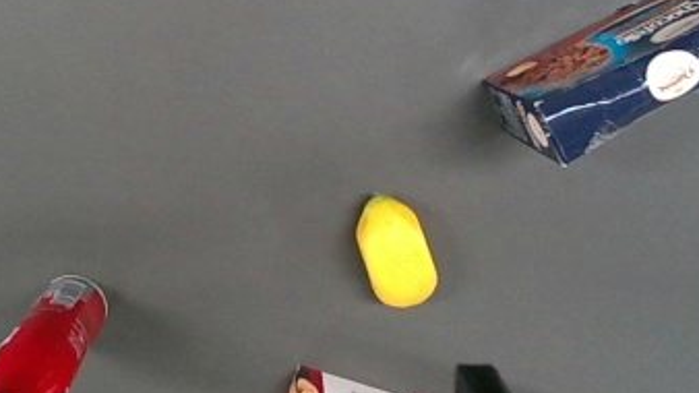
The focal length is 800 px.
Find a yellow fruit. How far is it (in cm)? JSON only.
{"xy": [391, 245], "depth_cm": 56.0}
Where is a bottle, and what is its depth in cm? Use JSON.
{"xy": [38, 358], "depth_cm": 49.2}
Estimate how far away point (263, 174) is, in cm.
59.9
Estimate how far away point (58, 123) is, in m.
0.593
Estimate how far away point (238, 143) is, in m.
0.595
